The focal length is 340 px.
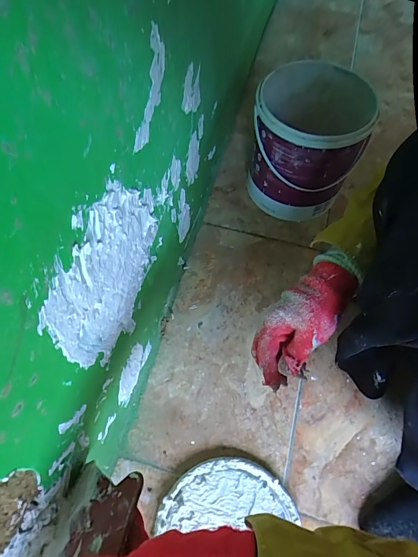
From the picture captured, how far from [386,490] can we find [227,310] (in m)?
0.322

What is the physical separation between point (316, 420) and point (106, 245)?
38.0cm

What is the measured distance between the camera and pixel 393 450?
1.539 ft

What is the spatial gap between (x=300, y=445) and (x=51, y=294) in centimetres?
39.5

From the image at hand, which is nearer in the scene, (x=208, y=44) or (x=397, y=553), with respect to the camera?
(x=397, y=553)

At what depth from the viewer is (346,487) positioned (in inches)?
17.70

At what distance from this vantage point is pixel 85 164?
0.254 meters

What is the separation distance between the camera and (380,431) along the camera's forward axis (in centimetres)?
48.1

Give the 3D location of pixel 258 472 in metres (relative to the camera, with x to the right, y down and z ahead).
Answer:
(0.064, 0.252, 0.446)

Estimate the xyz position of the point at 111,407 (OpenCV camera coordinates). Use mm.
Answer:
(-120, 159, 422)

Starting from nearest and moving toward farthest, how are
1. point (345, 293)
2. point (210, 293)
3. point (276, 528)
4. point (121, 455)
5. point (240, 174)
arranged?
point (276, 528), point (345, 293), point (121, 455), point (210, 293), point (240, 174)

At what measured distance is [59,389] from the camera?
28.9 cm

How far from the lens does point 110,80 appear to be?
25.4 cm

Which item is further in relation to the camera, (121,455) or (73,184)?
(121,455)

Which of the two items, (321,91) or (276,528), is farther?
(321,91)

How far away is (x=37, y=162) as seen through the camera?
0.662ft

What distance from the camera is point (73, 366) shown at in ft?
0.993

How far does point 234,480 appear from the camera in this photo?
441 mm

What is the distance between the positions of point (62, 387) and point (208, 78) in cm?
47.2

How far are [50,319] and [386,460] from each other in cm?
46.8

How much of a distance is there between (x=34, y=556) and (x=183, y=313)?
0.341 m

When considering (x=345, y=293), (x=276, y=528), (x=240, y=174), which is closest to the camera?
(x=276, y=528)

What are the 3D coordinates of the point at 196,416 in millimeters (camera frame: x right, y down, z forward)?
(-19, 198, 490)
